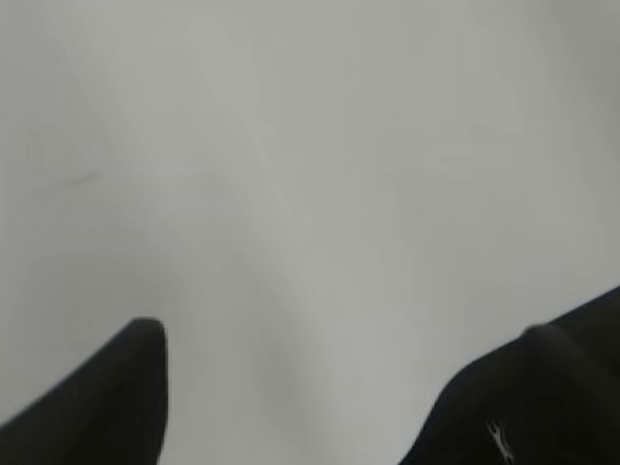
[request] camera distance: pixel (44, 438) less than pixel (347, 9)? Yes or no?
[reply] Yes.
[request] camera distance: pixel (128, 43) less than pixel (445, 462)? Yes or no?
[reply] No.
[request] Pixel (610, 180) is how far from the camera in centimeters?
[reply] Around 34.0 centimetres.
